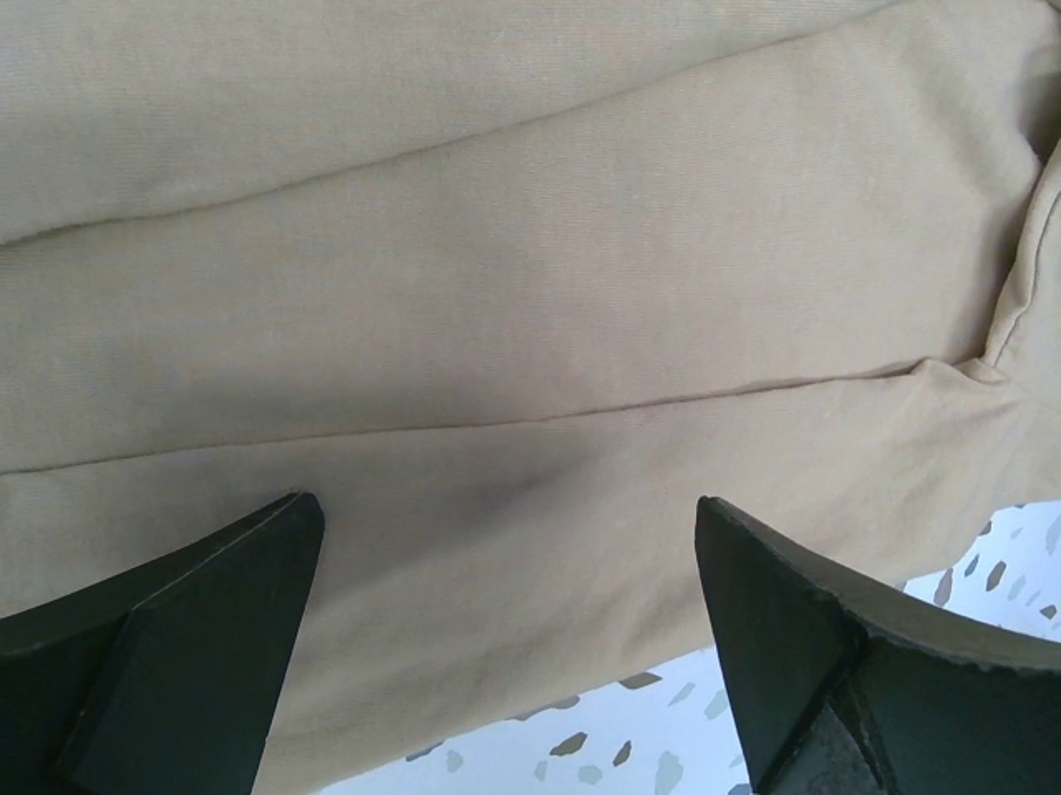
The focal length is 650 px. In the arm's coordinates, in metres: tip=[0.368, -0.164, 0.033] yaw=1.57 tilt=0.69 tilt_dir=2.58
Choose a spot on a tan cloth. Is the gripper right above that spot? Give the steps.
Tan cloth: at (514, 277)
Spot straight below the gripper: (474, 476)
Error right in the picture ≈ 0.011 m
Error up in the picture ≈ 0.050 m
Picture right, in the arm's axes = (cos(yaw), sin(yaw)) = (cos(1.57), sin(1.57)) = (0.001, 1.000)
Picture up, in the arm's axes = (-sin(yaw), cos(yaw)) = (-1.000, 0.001)
Move = error right * picture right + error up * picture up = 0.011 * (0.001, 1.000) + 0.050 * (-1.000, 0.001) = (-0.050, 0.011) m
Goal = tip + move = (0.368, -0.164) + (-0.050, 0.011) = (0.318, -0.153) m
Distance to move = sqrt((-0.050)^2 + 0.011^2) = 0.051 m
Lined up (within 0.02 m)? 0.051 >= 0.02, so no
